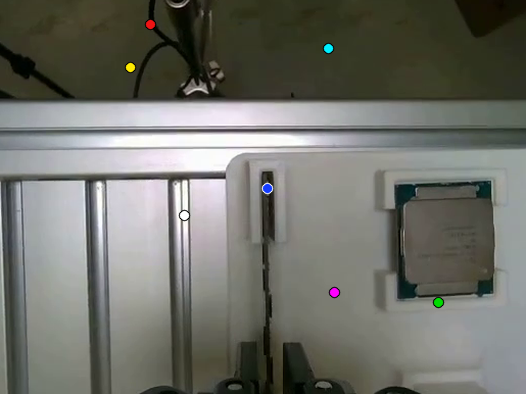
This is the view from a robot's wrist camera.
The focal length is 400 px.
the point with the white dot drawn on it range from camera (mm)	193
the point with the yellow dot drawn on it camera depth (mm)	1005
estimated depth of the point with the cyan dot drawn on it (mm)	1063
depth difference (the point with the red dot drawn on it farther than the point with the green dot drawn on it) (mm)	827
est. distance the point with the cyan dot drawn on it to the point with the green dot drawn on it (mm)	981
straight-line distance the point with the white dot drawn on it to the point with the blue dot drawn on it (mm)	49
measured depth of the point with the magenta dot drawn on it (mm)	192
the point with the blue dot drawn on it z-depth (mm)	168
